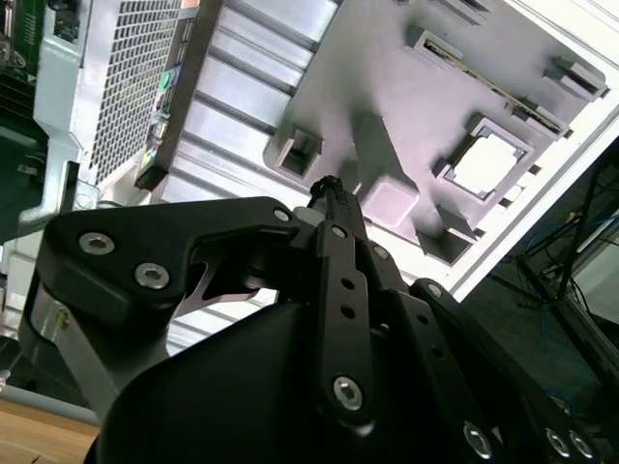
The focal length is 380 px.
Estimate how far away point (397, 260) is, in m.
0.417
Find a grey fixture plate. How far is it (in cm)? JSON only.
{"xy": [364, 70], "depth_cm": 31.1}
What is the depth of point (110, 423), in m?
0.052
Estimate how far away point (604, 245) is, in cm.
120.3
